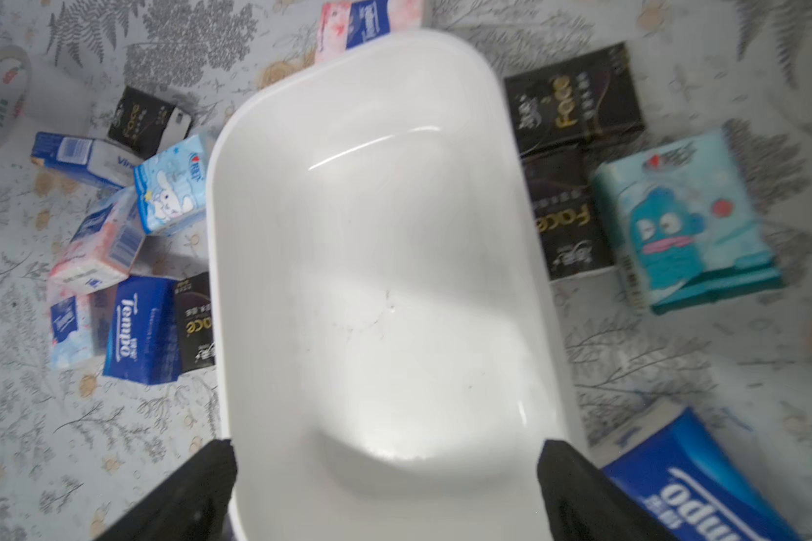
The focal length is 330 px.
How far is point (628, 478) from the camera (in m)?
0.150
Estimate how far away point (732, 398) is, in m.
0.163
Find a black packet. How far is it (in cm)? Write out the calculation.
Location: (572, 100)
Endpoints: (563, 61), (583, 144)
Apparent size = √((583 - 563)² + (144 - 61)²) = 85 px
Physical size ≈ 4.5 cm
Distance from the camera = focal length · physical size / apparent size = 330 · 4.5 / 85 = 17.5 cm
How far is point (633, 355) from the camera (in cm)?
17.6
